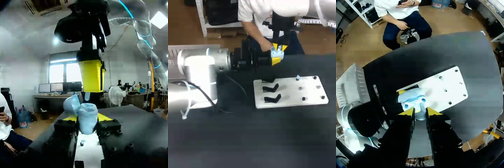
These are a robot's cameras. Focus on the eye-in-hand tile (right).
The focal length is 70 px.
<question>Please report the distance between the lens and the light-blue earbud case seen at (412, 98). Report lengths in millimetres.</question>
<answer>127 millimeters.</answer>
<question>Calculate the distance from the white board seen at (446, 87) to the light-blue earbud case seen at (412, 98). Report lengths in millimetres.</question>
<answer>217 millimeters.</answer>
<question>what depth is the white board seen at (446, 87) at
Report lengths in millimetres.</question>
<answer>303 millimeters.</answer>
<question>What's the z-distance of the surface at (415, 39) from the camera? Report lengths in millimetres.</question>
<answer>1056 millimeters.</answer>
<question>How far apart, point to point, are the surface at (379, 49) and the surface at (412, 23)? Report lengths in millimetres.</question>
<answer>834 millimeters.</answer>
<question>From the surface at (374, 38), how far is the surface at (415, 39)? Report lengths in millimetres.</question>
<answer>907 millimeters.</answer>
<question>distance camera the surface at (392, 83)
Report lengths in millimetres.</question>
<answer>321 millimeters.</answer>
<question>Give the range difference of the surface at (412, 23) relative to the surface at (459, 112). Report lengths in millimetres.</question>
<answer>295 millimeters.</answer>
